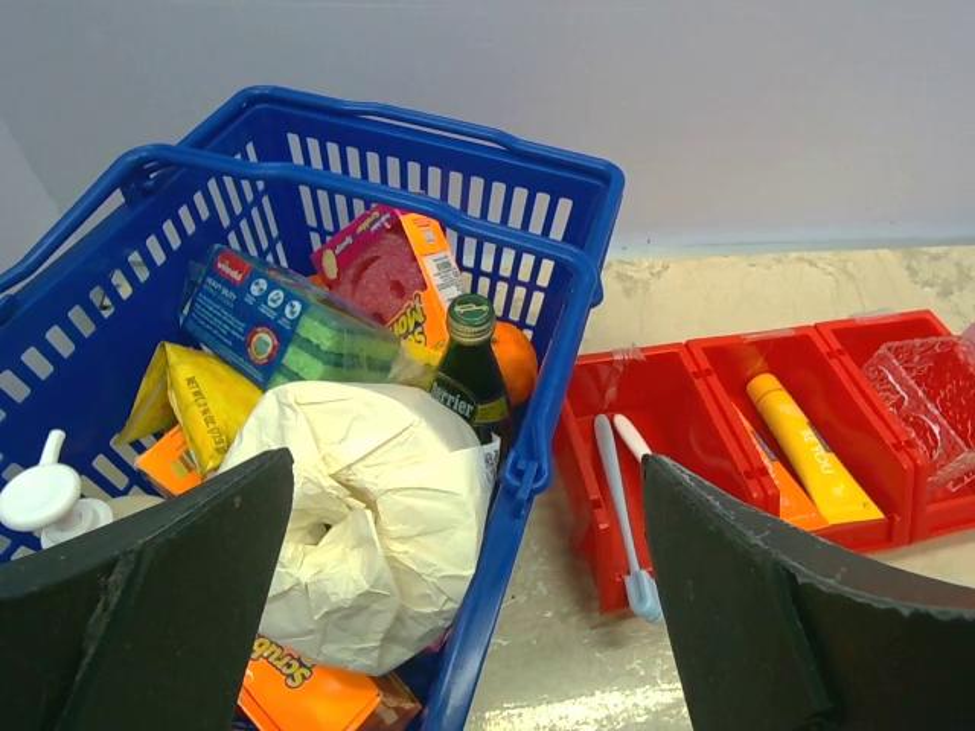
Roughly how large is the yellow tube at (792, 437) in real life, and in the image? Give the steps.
Real size ≈ 14.4 cm
Edge pixels: (749, 383), (858, 521)
Size in the image = √((858 - 749)² + (521 - 383)²) = 176 px
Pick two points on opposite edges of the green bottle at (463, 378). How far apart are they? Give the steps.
Real size ≈ 4.3 cm
Edge pixels: (433, 383), (501, 372)
Size in the image = √((501 - 433)² + (383 - 372)²) = 69 px
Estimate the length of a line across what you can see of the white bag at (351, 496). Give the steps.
Real size ≈ 10.9 cm
Edge pixels: (319, 662), (374, 386)
Size in the image = √((374 - 319)² + (662 - 386)²) = 281 px
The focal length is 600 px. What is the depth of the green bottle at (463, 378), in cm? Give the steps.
Distance from the camera = focal length × real size / size in the image = 600 × 4.3 / 69 = 37.4 cm
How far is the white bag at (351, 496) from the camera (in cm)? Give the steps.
Distance from the camera = focal length × real size / size in the image = 600 × 10.9 / 281 = 23.3 cm
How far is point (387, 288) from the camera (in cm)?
44.0
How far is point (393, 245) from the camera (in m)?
0.426
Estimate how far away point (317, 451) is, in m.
0.229
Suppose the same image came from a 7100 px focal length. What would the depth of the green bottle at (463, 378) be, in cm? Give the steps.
Distance from the camera = focal length × real size / size in the image = 7100 × 4.3 / 69 = 442.5 cm
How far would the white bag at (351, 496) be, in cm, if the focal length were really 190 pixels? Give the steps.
Distance from the camera = focal length × real size / size in the image = 190 × 10.9 / 281 = 7.4 cm
